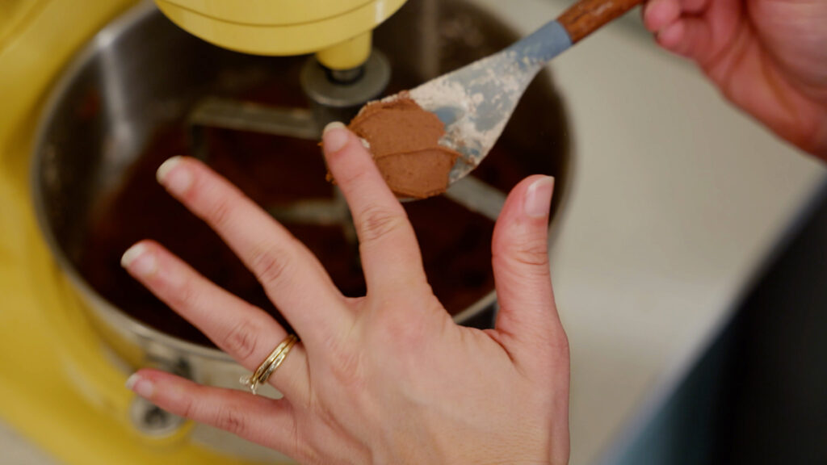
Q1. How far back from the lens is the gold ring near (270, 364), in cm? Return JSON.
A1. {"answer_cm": 29.9}

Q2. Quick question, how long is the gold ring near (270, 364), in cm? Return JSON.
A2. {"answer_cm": 1.9}

